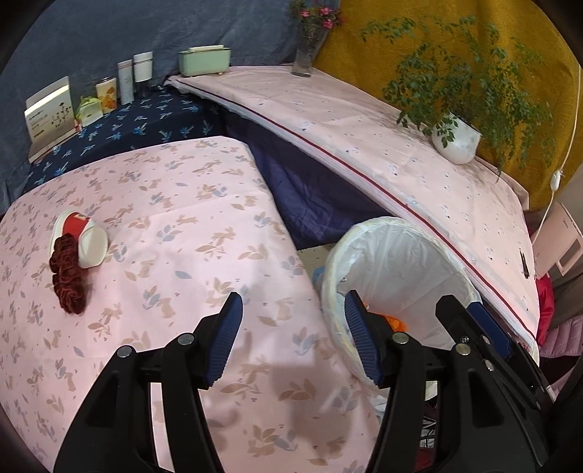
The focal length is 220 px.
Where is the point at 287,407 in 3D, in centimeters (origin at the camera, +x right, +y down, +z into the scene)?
(-0.4, 15.3, 15.8)

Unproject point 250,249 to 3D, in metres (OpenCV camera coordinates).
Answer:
(-0.048, 0.015, 0.256)

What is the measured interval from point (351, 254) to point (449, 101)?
2.050 ft

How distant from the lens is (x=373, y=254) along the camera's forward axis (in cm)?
35.5

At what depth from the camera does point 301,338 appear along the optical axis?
201 mm

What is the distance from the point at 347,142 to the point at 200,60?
0.670 m

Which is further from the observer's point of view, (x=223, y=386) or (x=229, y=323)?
(x=223, y=386)

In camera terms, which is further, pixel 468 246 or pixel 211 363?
pixel 468 246

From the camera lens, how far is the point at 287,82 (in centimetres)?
70.1

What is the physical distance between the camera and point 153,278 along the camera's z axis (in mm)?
209

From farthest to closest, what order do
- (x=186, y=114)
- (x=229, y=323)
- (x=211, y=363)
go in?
(x=186, y=114)
(x=229, y=323)
(x=211, y=363)

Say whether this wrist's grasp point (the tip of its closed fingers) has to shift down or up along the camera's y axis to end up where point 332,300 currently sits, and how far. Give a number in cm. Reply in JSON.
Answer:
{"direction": "down", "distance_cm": 3.0}

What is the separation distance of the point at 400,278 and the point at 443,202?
0.553 feet

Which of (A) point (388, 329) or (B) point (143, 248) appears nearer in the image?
(A) point (388, 329)

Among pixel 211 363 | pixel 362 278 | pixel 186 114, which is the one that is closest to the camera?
pixel 211 363

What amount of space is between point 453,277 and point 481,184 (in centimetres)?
46.8

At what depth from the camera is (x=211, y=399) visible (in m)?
0.150

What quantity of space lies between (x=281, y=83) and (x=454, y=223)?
27.86 inches

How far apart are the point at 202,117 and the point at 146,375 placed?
764 millimetres

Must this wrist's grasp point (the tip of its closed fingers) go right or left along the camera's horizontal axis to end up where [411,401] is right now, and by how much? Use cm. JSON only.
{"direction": "right", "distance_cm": 3.5}

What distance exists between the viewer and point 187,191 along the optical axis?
299 millimetres

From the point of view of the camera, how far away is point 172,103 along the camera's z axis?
60.3cm

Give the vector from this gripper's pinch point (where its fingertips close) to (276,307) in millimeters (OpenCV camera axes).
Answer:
(-16, 37, 87)

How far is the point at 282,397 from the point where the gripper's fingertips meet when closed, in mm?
115

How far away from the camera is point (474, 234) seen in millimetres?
317

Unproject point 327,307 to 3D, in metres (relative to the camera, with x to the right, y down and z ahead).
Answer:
(0.035, 0.071, 0.216)

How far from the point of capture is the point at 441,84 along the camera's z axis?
1.450 feet
